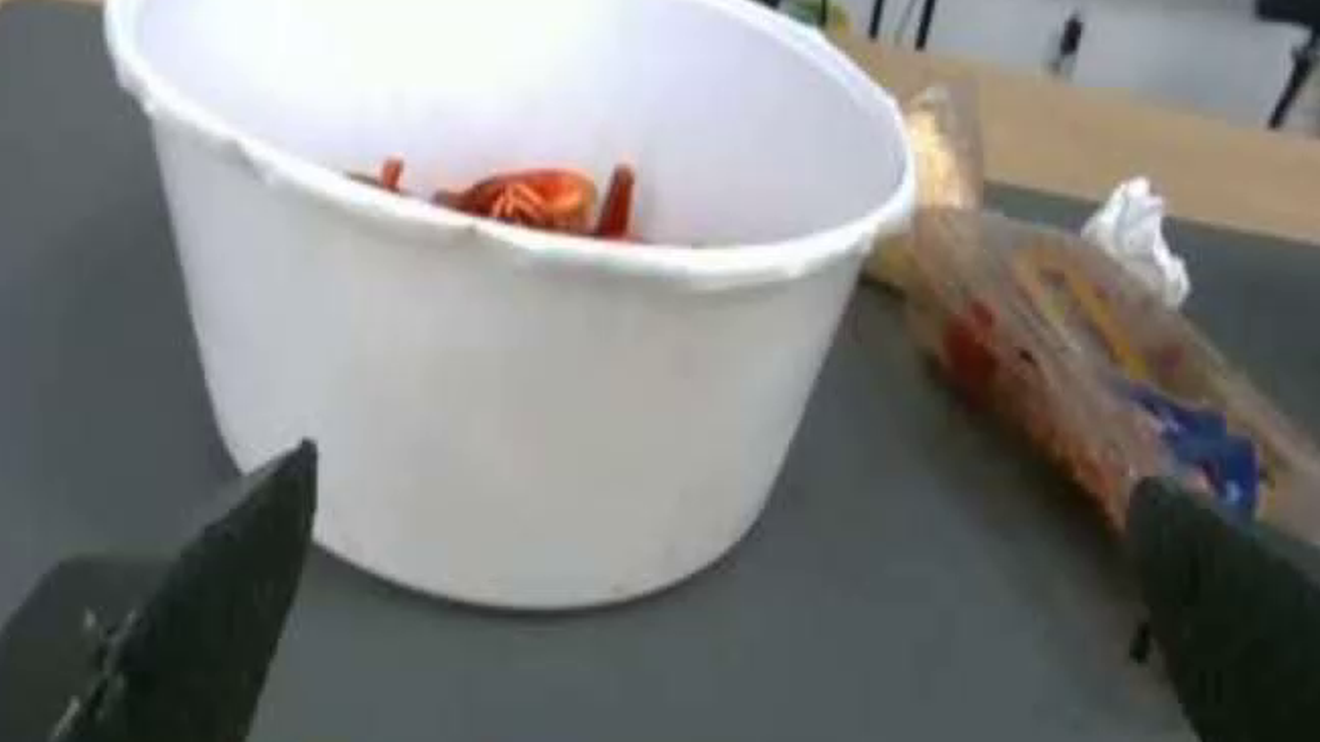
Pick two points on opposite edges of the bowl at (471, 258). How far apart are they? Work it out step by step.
Physical span ≈ 17.3 cm
Opposite edges: (161, 177), (828, 353)
Span in pixels = √((828 − 161)² + (353 − 177)²) = 690 px
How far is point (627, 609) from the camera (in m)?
0.281
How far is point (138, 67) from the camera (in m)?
0.224
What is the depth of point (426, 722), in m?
0.242
